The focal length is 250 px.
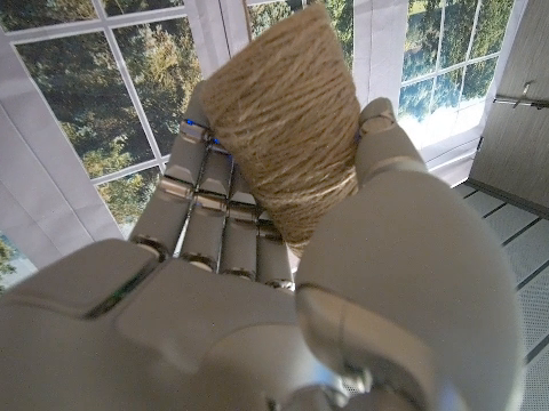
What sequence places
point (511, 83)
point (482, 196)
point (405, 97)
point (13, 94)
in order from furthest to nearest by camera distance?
1. point (482, 196)
2. point (511, 83)
3. point (405, 97)
4. point (13, 94)

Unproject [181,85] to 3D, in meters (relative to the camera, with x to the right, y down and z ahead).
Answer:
(-0.162, -0.193, 0.448)

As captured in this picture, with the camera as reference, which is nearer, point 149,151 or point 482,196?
point 149,151

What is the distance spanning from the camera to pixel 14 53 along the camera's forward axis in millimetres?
345

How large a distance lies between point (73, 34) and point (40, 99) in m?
0.100

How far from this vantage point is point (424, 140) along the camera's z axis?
0.803 m

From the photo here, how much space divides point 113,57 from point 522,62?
2.137 m

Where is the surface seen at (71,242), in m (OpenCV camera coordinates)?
(-0.383, 0.065, 0.477)

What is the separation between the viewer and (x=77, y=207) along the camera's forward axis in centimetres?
45.6

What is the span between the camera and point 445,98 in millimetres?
763

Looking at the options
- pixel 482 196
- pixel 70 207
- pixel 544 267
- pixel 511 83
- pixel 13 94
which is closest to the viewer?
pixel 13 94

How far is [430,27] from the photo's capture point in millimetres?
638

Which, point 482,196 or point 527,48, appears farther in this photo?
point 482,196

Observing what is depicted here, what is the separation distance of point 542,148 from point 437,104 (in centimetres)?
142.7

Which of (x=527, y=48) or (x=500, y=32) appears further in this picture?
(x=527, y=48)

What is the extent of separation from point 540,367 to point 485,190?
1.223 meters

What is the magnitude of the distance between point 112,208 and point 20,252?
0.163 meters

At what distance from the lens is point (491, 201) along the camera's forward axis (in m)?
1.860

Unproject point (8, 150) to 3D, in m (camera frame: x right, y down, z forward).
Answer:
(-0.398, -0.076, 0.383)

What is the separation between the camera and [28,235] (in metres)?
0.441

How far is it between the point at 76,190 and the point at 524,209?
242.9cm

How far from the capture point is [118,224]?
0.501 metres

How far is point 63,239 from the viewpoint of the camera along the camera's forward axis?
469mm
